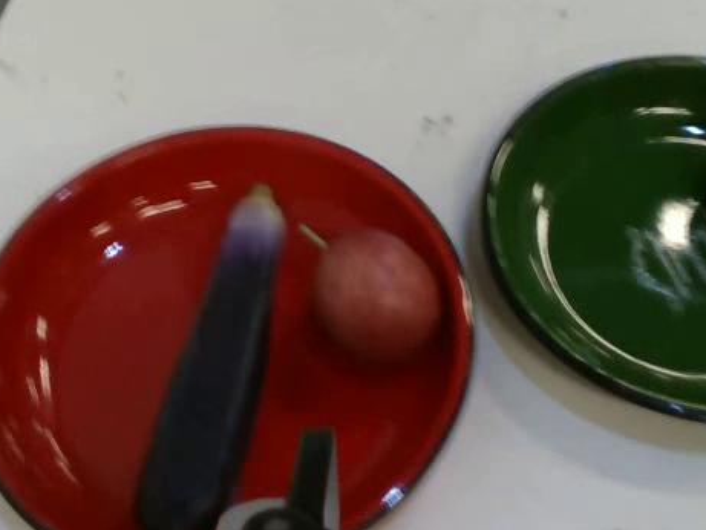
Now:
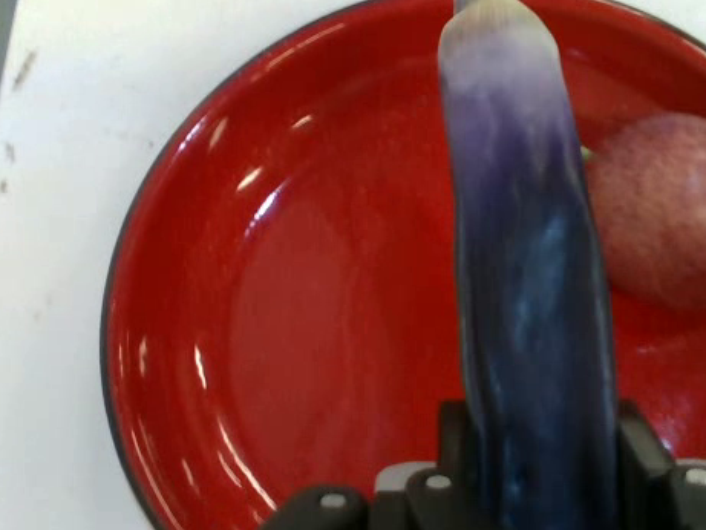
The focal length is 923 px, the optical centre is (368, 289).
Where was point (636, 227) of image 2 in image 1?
[335, 293]
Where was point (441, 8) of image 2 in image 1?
[253, 140]
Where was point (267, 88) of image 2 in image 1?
[125, 169]
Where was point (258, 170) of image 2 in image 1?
[110, 226]
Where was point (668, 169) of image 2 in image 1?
[359, 259]
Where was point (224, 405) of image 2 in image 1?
[46, 379]
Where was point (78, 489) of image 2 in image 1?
out of view
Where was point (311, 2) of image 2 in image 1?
[176, 122]
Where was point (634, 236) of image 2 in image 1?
[334, 299]
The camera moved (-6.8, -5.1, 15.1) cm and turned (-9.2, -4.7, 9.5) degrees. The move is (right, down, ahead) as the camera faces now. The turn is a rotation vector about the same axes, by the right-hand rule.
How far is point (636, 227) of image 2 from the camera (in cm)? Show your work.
In image 1: (335, 293)
Lens distortion: small
Corrected for the turn = (335, 293) rotated by (9.2, 4.7, -9.5) degrees = (399, 143)
Parallax in x = 399 - 636 = -237 px
Pixels from centre = 399 - 368 = 31 px
Depth = (focal length × move right - pixels from centre × move ahead) / parallax = (923 × (-6.8) - 31 × 15.1) / (-237) = (-6276.4 - 468.1) / (-237) = -6744.5 / (-237) = 28.5 cm
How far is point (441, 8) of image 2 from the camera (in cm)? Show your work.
In image 1: (253, 140)
Lens distortion: small
Corrected for the turn = (253, 140) rotated by (9.2, 4.7, -9.5) degrees = (290, 1)
Parallax in x = 290 - 441 = -151 px
Pixels from centre = 290 - 368 = -78 px
Depth = (focal length × move right - pixels from centre × move ahead) / parallax = (923 × (-6.8) - (-78) × 15.1) / (-151) = (-6276.4 - (-1177.8)) / (-151) = -5098.6 / (-151) = 33.8 cm
